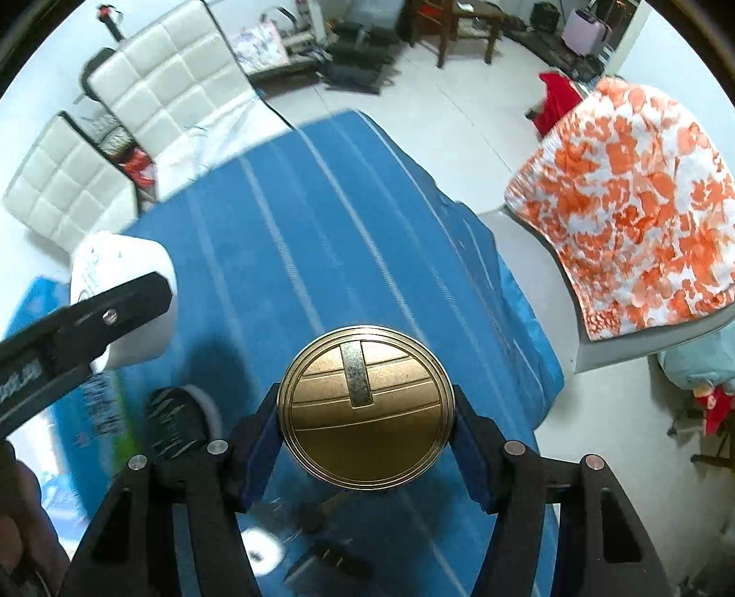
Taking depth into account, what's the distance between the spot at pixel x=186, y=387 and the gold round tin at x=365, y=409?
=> Roughly 0.198 metres in a straight line.
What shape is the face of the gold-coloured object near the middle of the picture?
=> Its face is round, like a circle.
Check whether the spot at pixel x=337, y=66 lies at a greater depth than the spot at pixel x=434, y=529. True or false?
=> True
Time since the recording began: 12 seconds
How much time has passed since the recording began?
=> 12 seconds
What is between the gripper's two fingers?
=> A round gold-coloured tin or lid
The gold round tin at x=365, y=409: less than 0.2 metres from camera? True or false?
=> True
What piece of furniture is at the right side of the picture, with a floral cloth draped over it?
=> A chair
